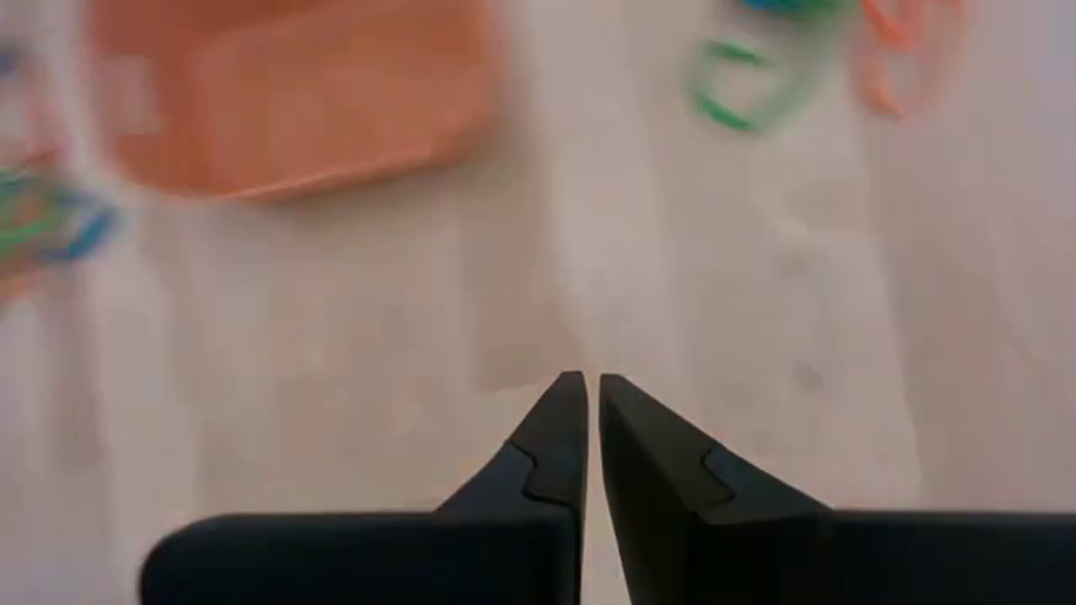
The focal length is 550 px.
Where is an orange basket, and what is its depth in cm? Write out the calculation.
Pixel: (278, 98)
Opposite edges: (100, 99), (493, 99)
Span in pixels = 493 − 100 = 393 px
Actual span ≈ 16.8 cm
Depth = focal length × actual span / span in pixels = 550 × 16.8 / 393 = 23.5 cm
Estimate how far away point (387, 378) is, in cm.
25.4
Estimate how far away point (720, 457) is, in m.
0.072
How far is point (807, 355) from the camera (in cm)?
24.2
